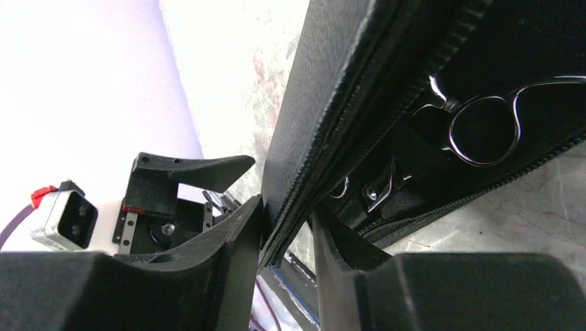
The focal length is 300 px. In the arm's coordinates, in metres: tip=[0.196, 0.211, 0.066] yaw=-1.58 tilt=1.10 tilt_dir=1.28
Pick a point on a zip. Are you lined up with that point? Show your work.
Zip: pixel (466, 199)
Where the gripper would land if it went straight down: (357, 176)
Error right in the picture: about 0.056 m
Error up in the picture: about 0.024 m, ignoring height (the point only appears below the landing spot because of the viewpoint)
Picture right, in the arm's axes = (cos(yaw), sin(yaw)) = (cos(-1.58), sin(-1.58)) = (-0.009, -1.000)
Picture up, in the arm's axes = (-sin(yaw), cos(yaw)) = (1.000, -0.009)
Move = error right * picture right + error up * picture up = 0.056 * (-0.009, -1.000) + 0.024 * (1.000, -0.009) = (0.023, -0.056) m
Target = tip + move = (0.196, 0.211) + (0.023, -0.056) = (0.219, 0.155) m
Distance to move = sqrt(0.023^2 + (-0.056)^2) = 0.061 m
Lined up (within 0.02 m)? 0.061 >= 0.02, so no
